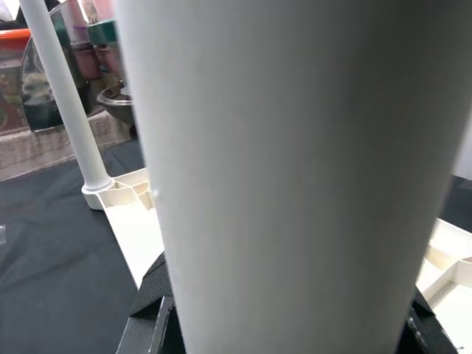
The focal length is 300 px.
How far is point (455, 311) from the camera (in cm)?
26.3
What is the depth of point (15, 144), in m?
0.879
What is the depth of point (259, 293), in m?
0.056
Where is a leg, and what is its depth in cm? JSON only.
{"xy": [294, 163], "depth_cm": 4.5}
